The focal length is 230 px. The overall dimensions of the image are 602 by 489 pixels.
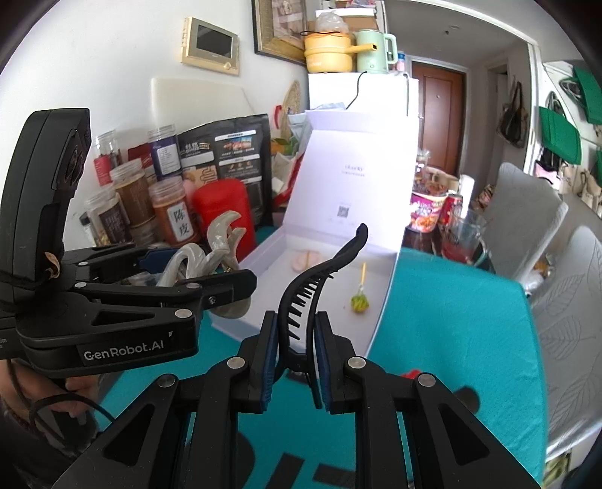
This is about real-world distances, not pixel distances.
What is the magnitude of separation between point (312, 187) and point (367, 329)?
0.271 meters

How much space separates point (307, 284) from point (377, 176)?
1.072ft

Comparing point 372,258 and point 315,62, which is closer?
point 372,258

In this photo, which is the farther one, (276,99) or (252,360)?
(276,99)

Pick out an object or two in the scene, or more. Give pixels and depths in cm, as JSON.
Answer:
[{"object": "box", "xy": [337, 301], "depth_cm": 35.0}]

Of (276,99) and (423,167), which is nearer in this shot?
(423,167)

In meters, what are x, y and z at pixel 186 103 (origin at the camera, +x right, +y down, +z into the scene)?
(-0.268, -0.376, 0.433)

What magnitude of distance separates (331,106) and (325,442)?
719mm

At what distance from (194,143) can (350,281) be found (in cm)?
40.7

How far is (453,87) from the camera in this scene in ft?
7.197

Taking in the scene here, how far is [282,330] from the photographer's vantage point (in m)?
0.107

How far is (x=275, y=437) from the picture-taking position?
19.5 cm

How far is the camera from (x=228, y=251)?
5.86 inches

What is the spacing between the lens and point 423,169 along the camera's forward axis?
714 mm

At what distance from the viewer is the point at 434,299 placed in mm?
330

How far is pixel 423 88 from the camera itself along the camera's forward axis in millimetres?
2462

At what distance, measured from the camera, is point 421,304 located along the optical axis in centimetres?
32.8

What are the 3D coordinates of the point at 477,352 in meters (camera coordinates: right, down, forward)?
(0.265, 0.139, 0.238)
